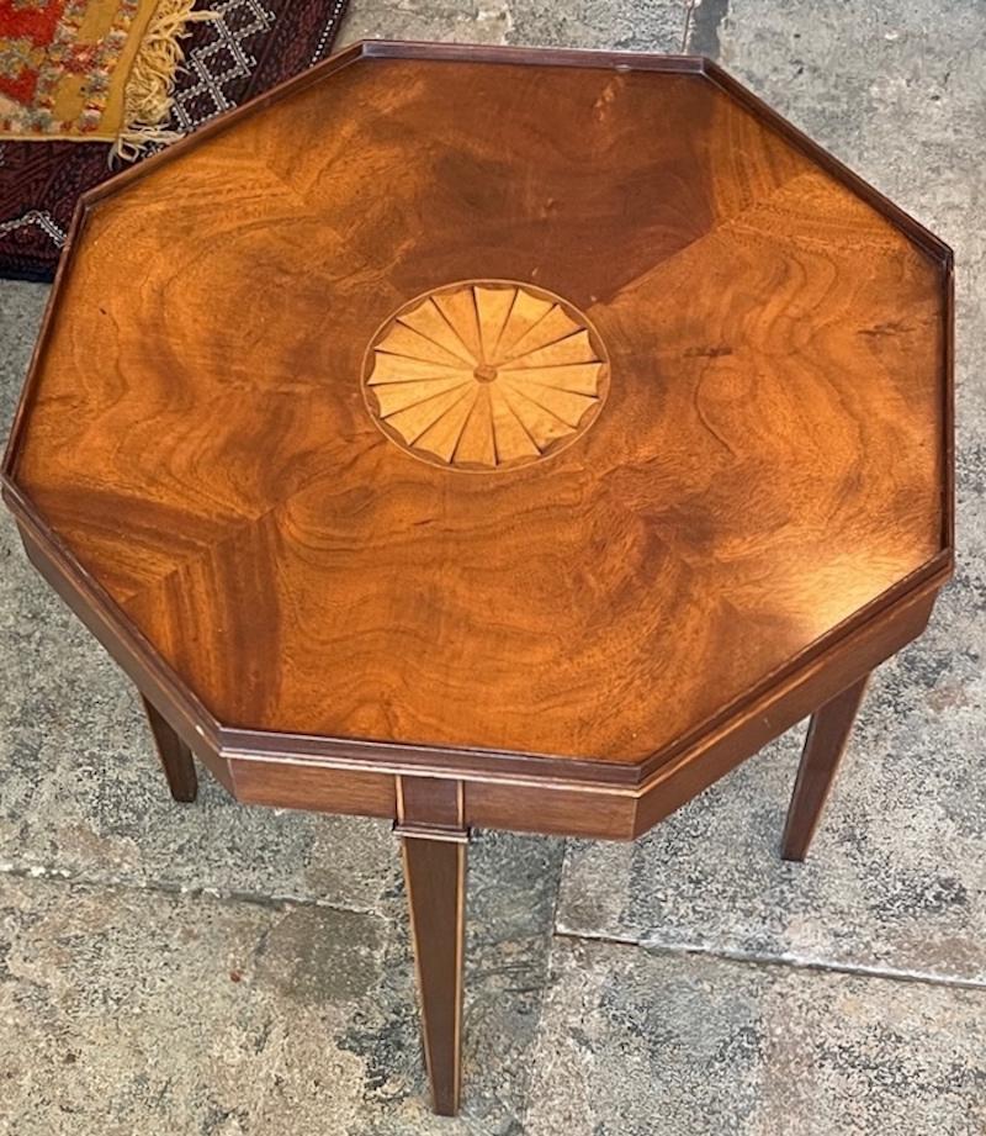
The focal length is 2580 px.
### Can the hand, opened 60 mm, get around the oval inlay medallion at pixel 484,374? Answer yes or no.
No

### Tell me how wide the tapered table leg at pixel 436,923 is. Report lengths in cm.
Approx. 3.9 cm

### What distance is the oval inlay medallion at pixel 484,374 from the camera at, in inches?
Approx. 77.8 in

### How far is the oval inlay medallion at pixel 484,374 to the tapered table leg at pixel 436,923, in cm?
Approx. 41.8 cm

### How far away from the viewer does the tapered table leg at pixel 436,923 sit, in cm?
Approx. 194.5 cm

